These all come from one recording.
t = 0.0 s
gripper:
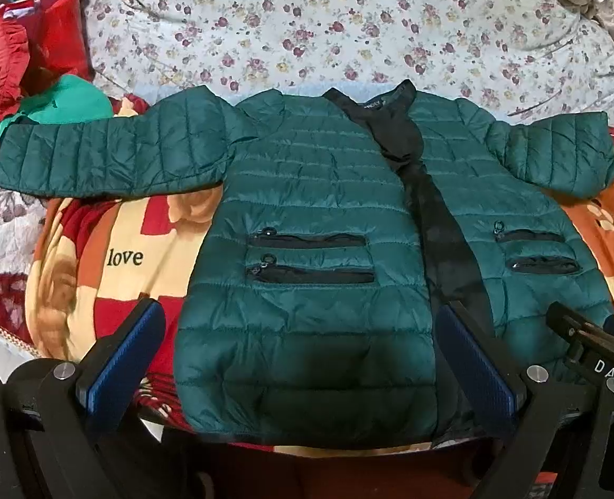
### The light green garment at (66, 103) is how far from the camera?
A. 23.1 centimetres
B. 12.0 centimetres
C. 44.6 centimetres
C.

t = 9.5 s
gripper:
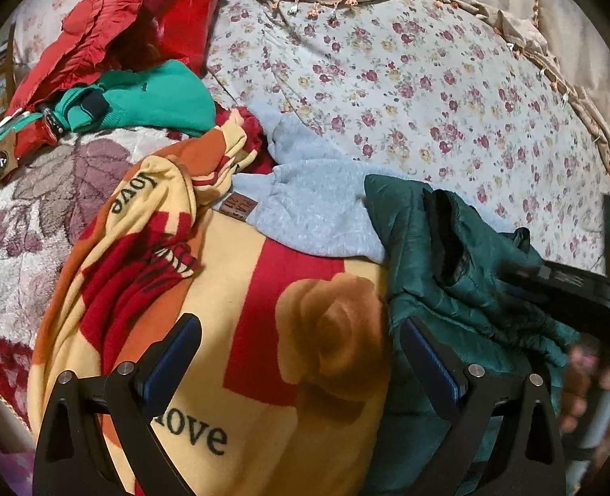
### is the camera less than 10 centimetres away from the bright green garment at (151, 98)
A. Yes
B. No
B.

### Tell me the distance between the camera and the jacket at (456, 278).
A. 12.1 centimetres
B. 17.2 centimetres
B.

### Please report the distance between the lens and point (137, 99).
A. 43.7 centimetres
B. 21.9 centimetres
B.

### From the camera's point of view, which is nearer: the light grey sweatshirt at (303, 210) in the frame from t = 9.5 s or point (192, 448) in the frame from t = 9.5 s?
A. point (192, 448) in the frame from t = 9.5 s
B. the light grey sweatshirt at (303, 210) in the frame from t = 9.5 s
A.

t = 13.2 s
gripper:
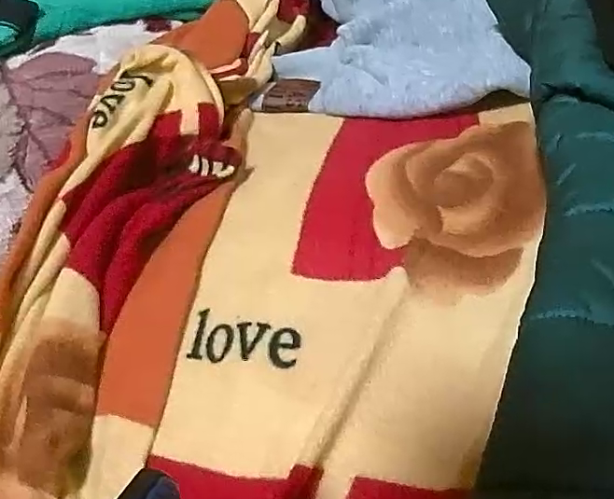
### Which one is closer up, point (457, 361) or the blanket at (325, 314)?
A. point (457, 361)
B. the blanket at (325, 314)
A.

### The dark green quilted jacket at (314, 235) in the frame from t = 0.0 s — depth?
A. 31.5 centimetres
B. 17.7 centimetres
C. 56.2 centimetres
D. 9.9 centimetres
A.

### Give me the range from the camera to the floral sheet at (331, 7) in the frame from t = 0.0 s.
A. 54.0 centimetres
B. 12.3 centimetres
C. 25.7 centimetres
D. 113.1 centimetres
A.

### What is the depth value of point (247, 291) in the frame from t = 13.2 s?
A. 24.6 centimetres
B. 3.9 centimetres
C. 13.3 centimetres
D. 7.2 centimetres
A.

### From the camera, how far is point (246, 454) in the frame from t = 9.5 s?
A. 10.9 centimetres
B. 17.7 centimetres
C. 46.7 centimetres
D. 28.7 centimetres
A.

